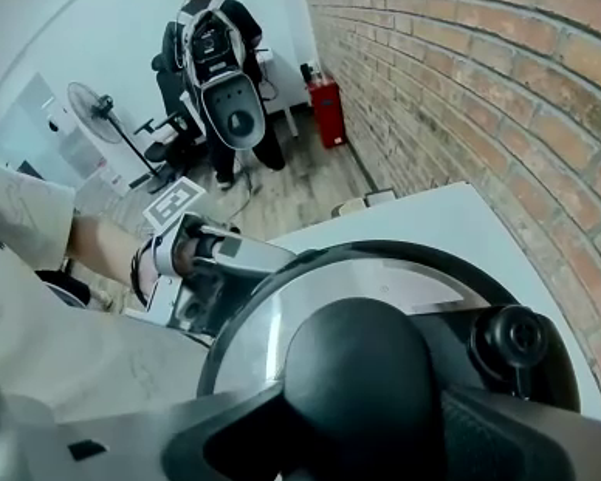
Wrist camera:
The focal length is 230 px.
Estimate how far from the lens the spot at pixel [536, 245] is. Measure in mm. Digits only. 270
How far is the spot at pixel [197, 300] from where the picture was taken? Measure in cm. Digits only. 22.6
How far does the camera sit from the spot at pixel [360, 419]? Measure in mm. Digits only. 74
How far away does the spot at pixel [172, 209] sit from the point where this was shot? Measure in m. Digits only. 0.243
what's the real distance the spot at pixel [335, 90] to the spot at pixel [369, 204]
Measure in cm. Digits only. 113.1
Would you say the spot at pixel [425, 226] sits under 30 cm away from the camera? no
